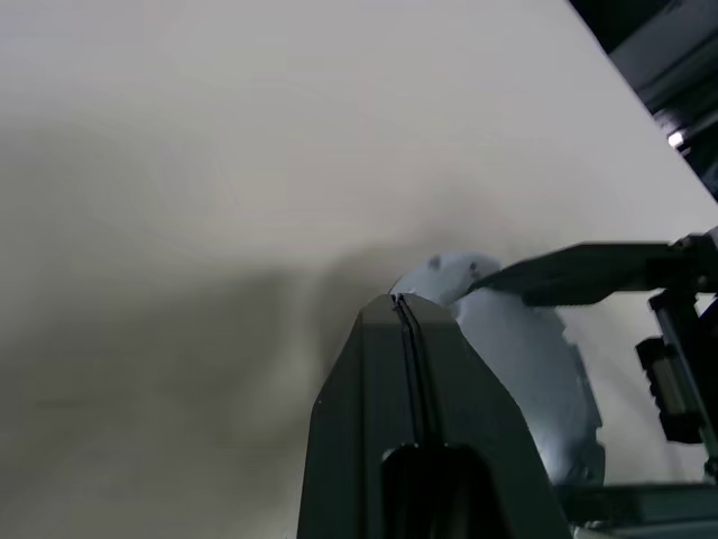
(1) What's the distance to the surface at x=550, y=393 from the camera position? Tell me briefly.
Solution: Maybe 14.1 cm.
(2) What's the distance to the surface at x=427, y=425 from the camera position? Tell me briefly.
Solution: Maybe 6.0 cm.
(3) What's the distance to the surface at x=273, y=362 from the camera position? Tell me briefly.
Solution: Maybe 13.2 cm.
(4) What's the distance to the surface at x=696, y=264 from the camera position? Tell me briefly.
Solution: Maybe 15.8 cm.
